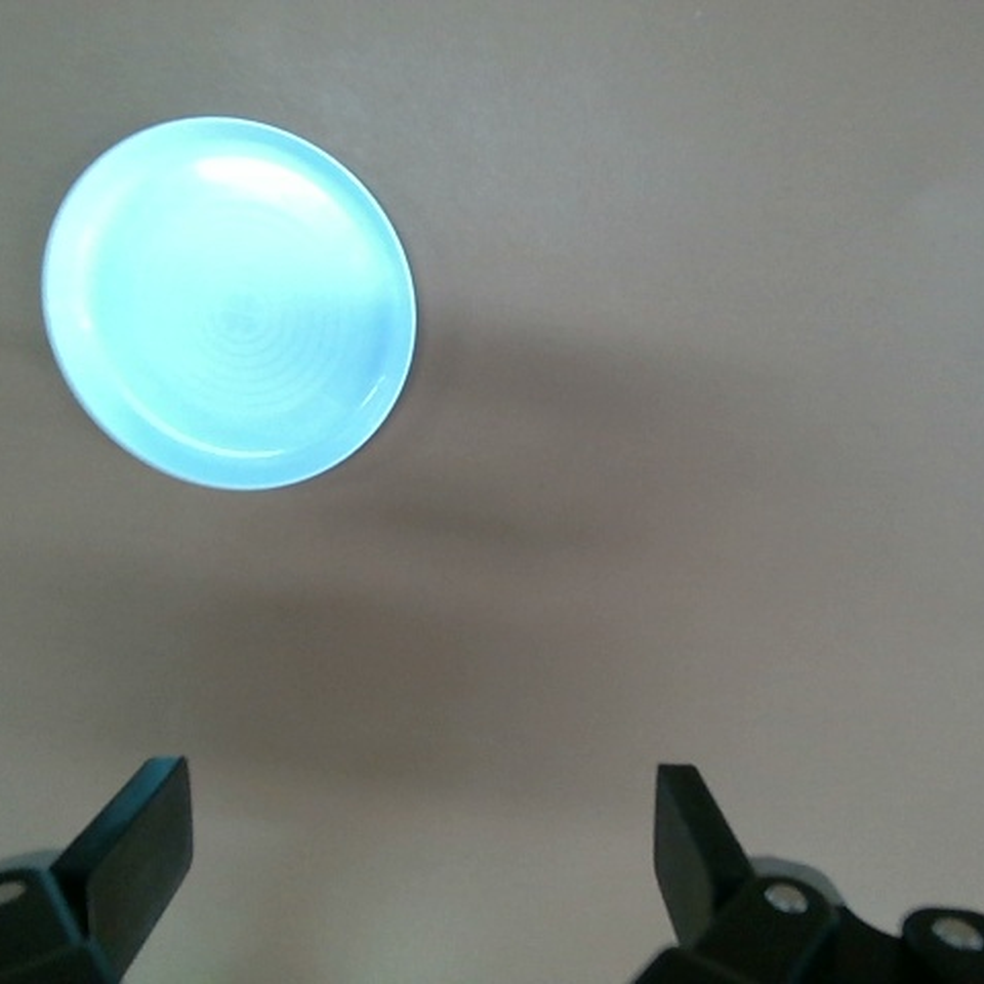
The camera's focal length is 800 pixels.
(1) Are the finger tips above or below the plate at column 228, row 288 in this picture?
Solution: Below
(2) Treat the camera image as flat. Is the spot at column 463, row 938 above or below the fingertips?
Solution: Below
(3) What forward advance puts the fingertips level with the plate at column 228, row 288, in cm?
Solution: 26 cm
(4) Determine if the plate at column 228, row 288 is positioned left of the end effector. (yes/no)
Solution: Yes
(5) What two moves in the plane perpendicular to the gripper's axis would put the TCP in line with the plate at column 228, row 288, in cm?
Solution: Left by 12 cm, up by 14 cm
